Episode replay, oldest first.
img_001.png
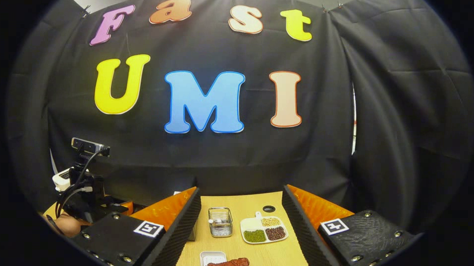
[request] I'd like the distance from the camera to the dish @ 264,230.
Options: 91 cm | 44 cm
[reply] 44 cm
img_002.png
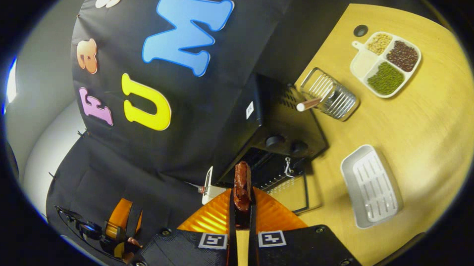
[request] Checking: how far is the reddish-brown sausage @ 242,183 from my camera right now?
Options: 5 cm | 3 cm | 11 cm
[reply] 11 cm
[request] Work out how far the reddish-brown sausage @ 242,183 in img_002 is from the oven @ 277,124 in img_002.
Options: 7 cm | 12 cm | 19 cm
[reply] 19 cm
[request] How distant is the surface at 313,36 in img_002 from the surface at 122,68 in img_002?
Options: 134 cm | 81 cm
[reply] 81 cm
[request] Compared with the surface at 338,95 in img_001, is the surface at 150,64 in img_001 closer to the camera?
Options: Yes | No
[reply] Yes
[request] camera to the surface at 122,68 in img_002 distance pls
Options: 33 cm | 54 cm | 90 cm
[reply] 54 cm
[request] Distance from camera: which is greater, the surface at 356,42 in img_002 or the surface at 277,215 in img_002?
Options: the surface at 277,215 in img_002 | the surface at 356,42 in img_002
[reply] the surface at 356,42 in img_002
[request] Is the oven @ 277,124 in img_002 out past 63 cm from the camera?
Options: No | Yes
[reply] No
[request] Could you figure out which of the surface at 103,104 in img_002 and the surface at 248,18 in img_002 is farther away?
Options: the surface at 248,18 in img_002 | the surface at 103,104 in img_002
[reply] the surface at 103,104 in img_002
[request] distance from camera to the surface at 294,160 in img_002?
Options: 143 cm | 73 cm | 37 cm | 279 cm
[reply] 37 cm
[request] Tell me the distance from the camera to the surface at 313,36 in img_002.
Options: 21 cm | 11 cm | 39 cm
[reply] 39 cm
